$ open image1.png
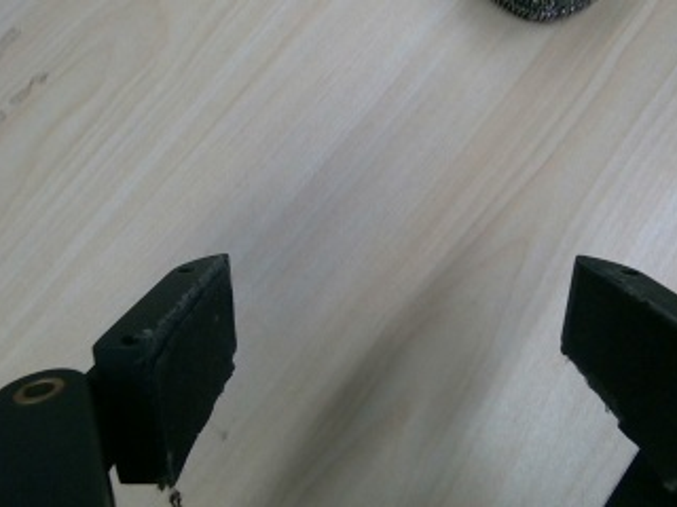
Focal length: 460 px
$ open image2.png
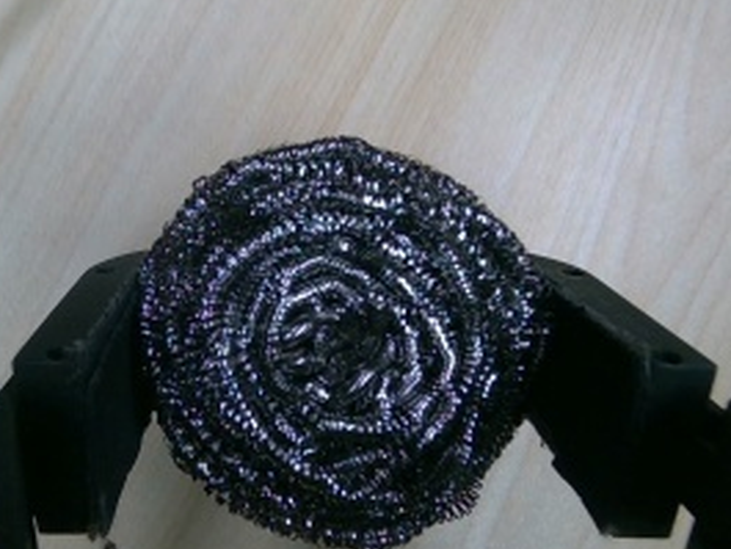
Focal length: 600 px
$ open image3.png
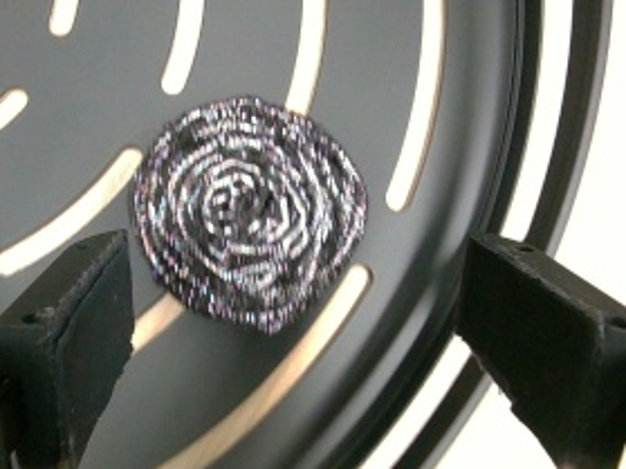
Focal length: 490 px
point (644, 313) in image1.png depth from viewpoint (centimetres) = 7.4
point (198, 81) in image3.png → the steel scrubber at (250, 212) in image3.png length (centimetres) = 6.5
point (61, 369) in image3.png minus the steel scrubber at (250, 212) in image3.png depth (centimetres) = -4.8
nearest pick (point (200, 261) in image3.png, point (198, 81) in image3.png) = point (200, 261) in image3.png
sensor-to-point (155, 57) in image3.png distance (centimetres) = 15.2
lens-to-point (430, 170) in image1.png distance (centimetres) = 17.2
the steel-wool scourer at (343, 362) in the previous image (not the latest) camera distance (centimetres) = 8.1
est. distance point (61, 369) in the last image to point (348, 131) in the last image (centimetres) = 11.9
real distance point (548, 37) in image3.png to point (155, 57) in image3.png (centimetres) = 13.1
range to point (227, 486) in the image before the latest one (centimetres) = 8.1
